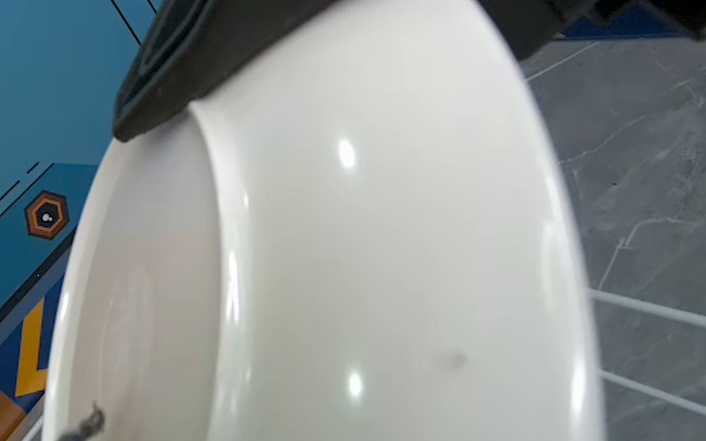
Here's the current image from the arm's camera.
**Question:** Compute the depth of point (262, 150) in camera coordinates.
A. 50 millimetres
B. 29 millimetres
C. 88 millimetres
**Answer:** C

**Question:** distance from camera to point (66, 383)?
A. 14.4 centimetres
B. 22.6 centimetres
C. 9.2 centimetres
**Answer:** A

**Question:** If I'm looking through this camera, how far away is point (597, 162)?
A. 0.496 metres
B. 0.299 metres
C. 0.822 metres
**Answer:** A

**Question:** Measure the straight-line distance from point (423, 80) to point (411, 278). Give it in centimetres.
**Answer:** 2.3 centimetres

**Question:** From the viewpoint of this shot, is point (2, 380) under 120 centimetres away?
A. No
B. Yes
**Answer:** B

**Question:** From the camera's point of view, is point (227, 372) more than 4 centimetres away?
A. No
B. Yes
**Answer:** B

